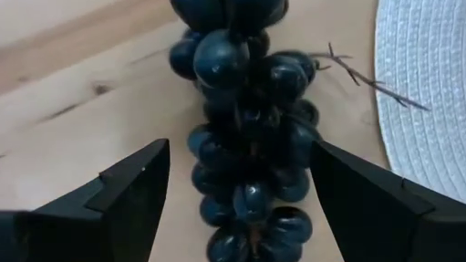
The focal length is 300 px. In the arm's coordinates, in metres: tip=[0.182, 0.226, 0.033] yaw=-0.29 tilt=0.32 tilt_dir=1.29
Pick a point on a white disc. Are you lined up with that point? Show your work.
White disc: at (453, 73)
Where the gripper would land: (243, 148)
Gap right in the picture ≈ 0.110 m
Gap up in the picture ≈ 0.033 m
Picture right, in the arm's axes = (cos(yaw), sin(yaw)) = (cos(-0.29), sin(-0.29)) = (0.958, -0.286)
Picture up, in the arm's axes = (-sin(yaw), cos(yaw)) = (0.286, 0.958)
Move = gap right × picture right + gap up × picture up = 0.110 × (0.958, -0.286) + 0.033 × (0.286, 0.958) = (0.115, 0.000) m
New position = tip + move = (0.182, 0.226) + (0.115, 0.000) = (0.297, 0.226) m
Length of the move = √(0.115² + 0.000²) = 0.115 m
Lined up (within 0.02 m)? 0.115 ≥ 0.02, so no
